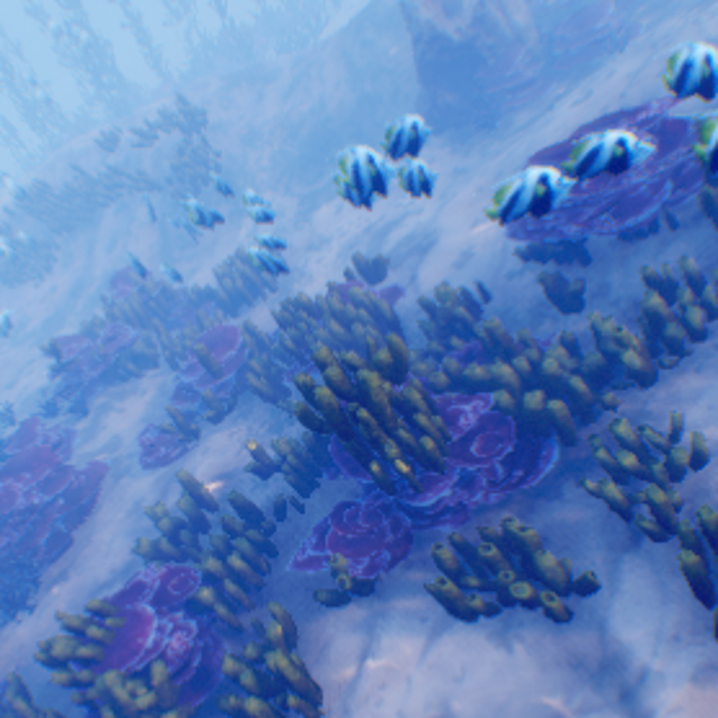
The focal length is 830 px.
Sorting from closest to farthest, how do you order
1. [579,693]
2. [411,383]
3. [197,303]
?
[579,693], [411,383], [197,303]

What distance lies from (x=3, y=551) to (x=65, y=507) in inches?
44.5

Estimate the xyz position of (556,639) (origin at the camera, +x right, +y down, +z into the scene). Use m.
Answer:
(1.49, 2.17, 6.21)

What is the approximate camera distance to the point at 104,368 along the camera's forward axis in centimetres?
1359

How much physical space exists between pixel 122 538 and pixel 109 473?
1789 millimetres

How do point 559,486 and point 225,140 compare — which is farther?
point 225,140

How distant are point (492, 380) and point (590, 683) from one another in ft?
9.14

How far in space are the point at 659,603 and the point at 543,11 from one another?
44.6 ft

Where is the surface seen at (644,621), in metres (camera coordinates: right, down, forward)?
(2.05, 1.94, 5.99)

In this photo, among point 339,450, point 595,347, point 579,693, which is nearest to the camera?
point 579,693

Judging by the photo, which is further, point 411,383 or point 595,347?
point 595,347

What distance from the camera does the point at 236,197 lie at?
18.5 m

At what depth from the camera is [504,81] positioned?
15530 mm

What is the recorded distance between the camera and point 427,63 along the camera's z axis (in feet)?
50.9

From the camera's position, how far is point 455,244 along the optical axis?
1097 cm

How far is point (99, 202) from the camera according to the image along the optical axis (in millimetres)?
20294

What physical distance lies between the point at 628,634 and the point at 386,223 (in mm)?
9408

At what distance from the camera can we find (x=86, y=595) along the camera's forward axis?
381 inches

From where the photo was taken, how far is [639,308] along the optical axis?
7.97 meters

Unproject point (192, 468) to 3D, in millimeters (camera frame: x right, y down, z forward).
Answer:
(-2267, 1525, 10872)

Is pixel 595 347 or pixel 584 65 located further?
pixel 584 65

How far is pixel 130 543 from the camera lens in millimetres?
10156

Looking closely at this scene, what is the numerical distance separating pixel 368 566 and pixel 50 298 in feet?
51.2
